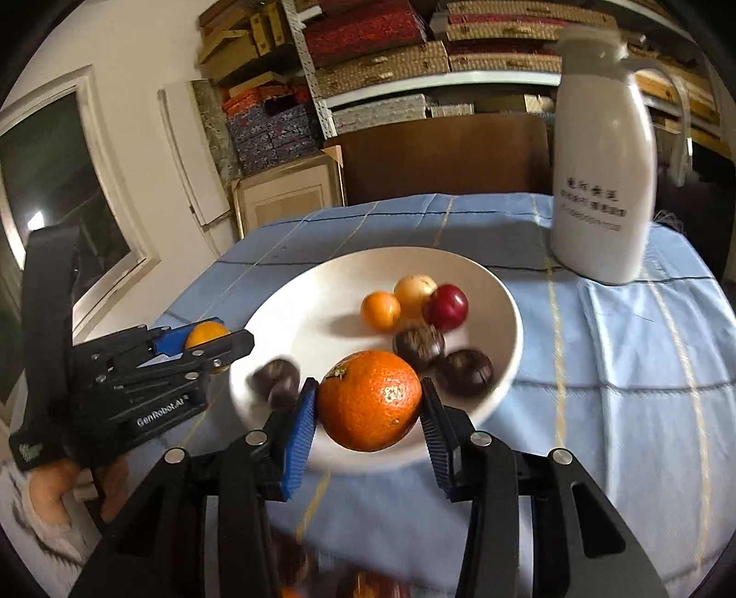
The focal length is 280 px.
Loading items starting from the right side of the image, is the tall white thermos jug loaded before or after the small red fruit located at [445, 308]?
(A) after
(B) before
B
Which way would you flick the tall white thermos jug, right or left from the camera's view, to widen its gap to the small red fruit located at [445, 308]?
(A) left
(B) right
B
